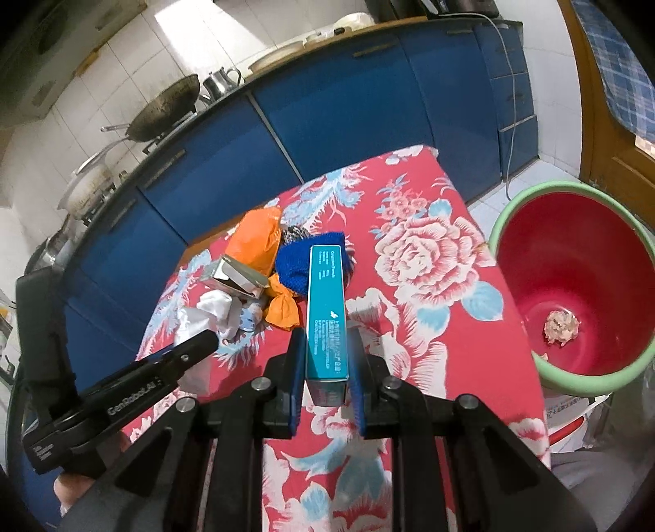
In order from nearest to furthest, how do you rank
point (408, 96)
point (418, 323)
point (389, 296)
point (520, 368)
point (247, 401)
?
point (247, 401) < point (520, 368) < point (418, 323) < point (389, 296) < point (408, 96)

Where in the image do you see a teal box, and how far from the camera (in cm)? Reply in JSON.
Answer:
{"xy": [326, 315], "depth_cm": 11.9}

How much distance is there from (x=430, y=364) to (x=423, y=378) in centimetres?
1.2

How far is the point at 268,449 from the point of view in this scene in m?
0.167

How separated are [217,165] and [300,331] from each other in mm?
610

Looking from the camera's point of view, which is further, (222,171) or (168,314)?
(222,171)

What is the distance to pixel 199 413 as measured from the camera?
6.2 centimetres

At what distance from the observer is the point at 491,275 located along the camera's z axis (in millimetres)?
178

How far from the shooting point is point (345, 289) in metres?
0.244

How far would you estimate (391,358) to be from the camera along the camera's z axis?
0.588ft

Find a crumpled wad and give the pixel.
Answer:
[561, 325]

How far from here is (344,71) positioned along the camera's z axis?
513 mm

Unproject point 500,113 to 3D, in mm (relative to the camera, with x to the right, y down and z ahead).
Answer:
(726, -657, 703)

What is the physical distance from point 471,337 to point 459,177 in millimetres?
905

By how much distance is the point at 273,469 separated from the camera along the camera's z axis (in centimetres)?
15.4

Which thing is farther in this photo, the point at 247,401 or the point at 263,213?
the point at 263,213

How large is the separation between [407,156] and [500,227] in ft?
0.654

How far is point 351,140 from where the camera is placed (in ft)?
2.117

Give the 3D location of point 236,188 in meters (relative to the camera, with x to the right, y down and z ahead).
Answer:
(-0.241, -0.226, 0.625)
